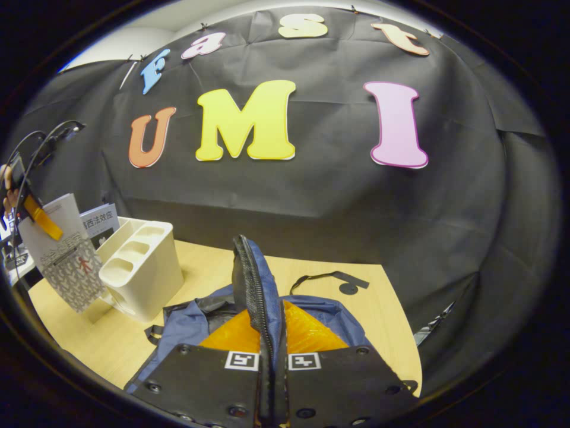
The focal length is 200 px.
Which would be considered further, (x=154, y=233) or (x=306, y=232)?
(x=306, y=232)

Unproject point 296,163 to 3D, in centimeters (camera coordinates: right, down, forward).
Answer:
(3.4, -16.5, 53.3)

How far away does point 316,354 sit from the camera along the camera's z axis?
60mm

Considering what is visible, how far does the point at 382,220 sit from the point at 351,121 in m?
0.34

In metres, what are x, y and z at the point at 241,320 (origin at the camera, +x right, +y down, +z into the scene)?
(-0.028, 0.079, 0.104)

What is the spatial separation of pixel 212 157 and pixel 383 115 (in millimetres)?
561

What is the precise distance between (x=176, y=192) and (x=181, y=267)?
329mm

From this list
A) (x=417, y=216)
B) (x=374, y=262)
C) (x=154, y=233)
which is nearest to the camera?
(x=154, y=233)

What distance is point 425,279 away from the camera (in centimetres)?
49.4

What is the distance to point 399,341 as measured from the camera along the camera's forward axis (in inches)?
10.51

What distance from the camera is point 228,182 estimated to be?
0.60 metres

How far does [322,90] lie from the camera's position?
1.479 feet

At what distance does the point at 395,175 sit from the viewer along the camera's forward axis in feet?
1.49

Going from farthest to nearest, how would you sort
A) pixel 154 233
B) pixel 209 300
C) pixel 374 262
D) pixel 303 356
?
pixel 374 262
pixel 154 233
pixel 209 300
pixel 303 356

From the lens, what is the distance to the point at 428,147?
0.39 metres

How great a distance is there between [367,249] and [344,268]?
0.336ft

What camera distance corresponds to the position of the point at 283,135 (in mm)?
521

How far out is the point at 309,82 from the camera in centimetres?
45.1

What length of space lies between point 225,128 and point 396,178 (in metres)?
0.56

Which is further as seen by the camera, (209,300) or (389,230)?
(389,230)

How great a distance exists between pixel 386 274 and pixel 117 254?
812 mm

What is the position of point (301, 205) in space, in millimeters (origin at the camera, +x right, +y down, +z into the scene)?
(50, -29, 559)

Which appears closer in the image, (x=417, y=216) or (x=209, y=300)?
(x=209, y=300)
